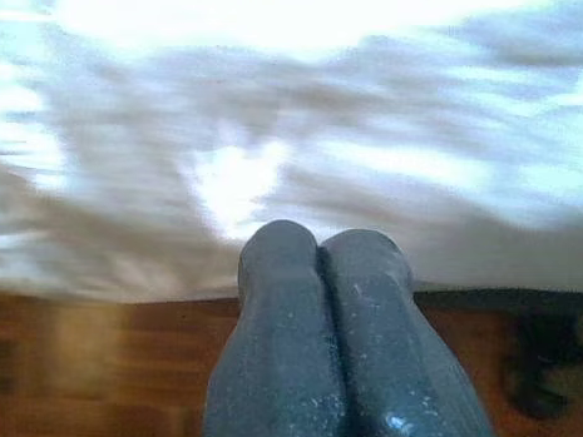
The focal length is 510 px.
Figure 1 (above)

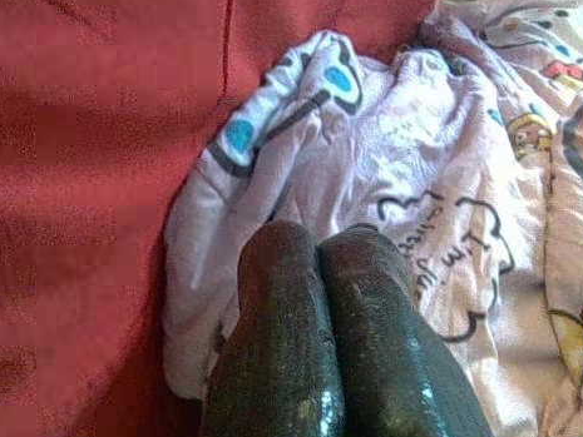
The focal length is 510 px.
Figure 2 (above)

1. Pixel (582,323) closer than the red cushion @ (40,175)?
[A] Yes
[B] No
B
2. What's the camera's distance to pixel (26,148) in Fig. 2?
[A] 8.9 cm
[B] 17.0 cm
B
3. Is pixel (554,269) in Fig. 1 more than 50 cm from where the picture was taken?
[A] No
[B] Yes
A
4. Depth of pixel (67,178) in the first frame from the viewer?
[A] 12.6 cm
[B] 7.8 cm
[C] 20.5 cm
C
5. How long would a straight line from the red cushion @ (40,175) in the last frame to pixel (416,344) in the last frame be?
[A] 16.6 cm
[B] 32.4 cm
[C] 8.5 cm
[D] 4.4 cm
A
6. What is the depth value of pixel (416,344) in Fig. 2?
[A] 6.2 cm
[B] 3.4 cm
A
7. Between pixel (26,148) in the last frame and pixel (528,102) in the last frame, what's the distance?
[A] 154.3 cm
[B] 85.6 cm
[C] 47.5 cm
C
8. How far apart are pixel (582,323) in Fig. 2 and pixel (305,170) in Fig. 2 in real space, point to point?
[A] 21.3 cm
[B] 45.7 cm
A
